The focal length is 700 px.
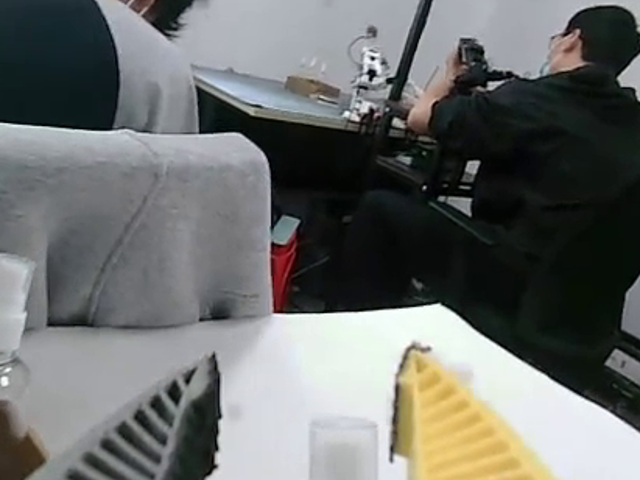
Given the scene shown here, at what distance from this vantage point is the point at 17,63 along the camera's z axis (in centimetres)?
59.2

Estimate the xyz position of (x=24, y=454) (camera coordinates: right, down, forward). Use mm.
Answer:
(-149, 108, 347)

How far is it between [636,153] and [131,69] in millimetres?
1294

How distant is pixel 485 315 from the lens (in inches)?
70.52

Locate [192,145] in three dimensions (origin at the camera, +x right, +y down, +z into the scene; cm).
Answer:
(-8.2, -6.1, 44.7)

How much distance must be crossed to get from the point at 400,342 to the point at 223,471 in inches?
11.57

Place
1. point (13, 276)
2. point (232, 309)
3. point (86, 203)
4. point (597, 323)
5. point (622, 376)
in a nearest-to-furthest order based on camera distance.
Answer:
point (13, 276), point (86, 203), point (232, 309), point (597, 323), point (622, 376)

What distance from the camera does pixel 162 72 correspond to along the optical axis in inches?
25.71

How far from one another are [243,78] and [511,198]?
1.108 metres

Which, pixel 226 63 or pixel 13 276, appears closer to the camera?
pixel 13 276

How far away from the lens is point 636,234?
167.9cm

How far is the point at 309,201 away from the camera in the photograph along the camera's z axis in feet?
7.038

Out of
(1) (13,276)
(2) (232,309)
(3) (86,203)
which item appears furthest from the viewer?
(2) (232,309)

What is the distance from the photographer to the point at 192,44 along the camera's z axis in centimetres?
253.2

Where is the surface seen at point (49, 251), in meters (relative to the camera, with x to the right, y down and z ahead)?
(-0.168, 0.007, 0.427)

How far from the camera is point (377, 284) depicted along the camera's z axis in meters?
1.984

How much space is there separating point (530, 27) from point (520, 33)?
0.041m

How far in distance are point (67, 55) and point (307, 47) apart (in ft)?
7.369

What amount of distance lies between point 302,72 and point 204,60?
42.1 centimetres

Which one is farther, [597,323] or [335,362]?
[597,323]

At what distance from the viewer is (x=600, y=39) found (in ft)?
5.544

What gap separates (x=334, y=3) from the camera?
2.743 m
